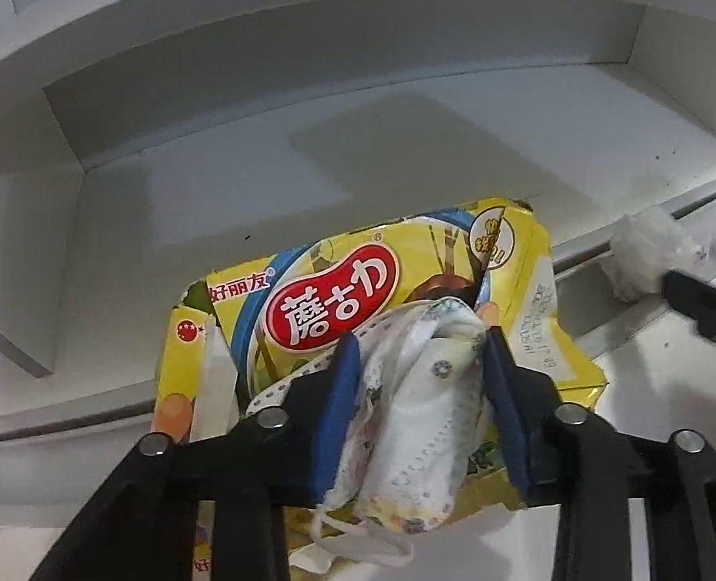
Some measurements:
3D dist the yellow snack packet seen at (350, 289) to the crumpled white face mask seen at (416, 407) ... 1.7 in.
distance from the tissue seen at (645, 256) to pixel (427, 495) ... 4.8 in.
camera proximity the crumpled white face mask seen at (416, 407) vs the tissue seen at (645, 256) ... The crumpled white face mask.
